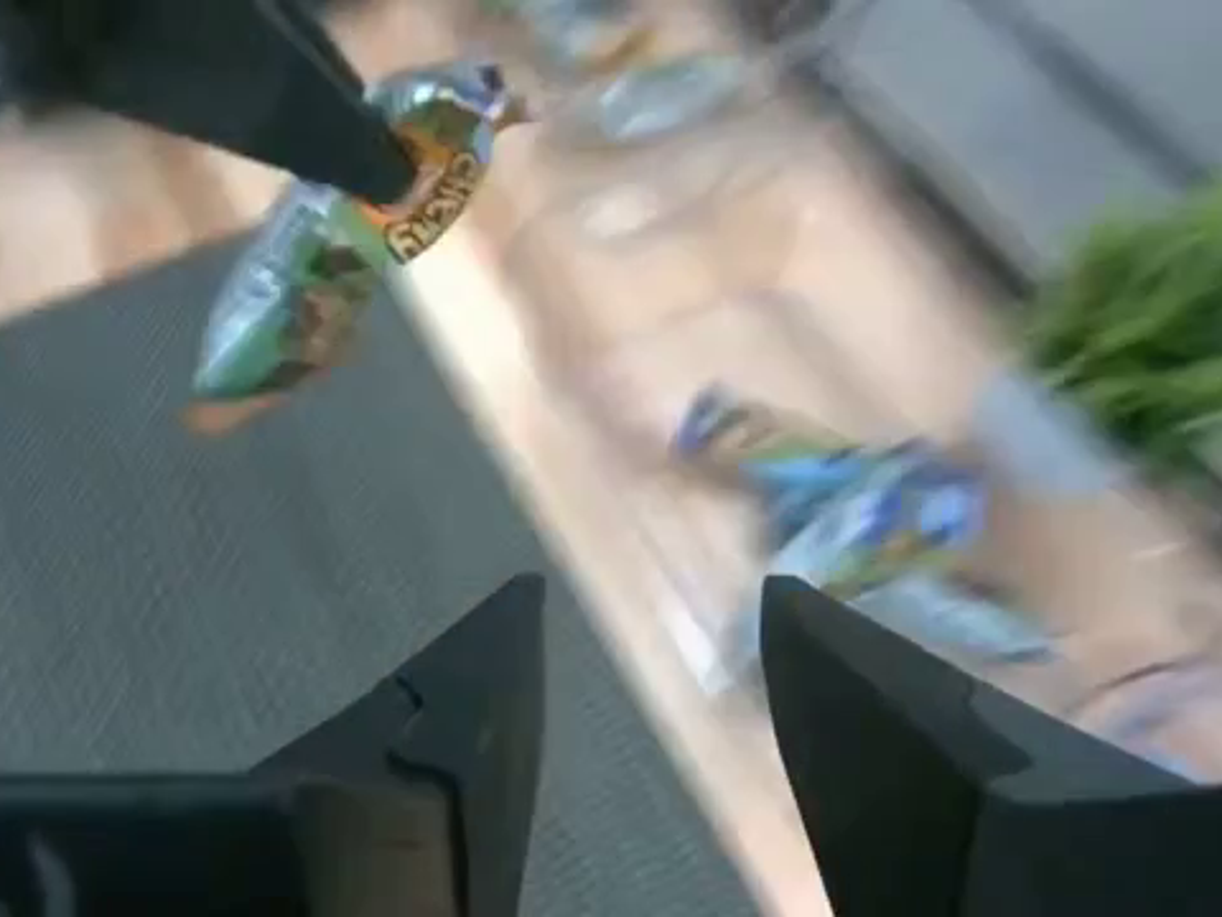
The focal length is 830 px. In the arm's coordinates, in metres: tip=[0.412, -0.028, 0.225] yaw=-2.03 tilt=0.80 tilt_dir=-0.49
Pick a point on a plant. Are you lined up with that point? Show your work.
Plant: at (1200, 309)
Going straight down, the gripper lands at: (584, 773)
Offset right in the image ≈ 0.205 m
Offset up in the image ≈ 0.140 m
Image right, in the arm's axes = (cos(yaw), sin(yaw)) = (cos(-2.03), sin(-2.03)) = (-0.443, -0.896)
Image up, in the arm's axes = (-sin(yaw), cos(yaw)) = (0.896, -0.443)
Move = offset right × image right + offset up × image up = 0.205 × (-0.443, -0.896) + 0.140 × (0.896, -0.443) = (0.035, -0.246) m
Goal = tip + move = (0.412, -0.028) + (0.035, -0.246) = (0.447, -0.274) m
Length of the move = √(0.035² + (-0.246)²) = 0.248 m
Lined up (within 0.02 m)? 0.248 ≥ 0.02, so no
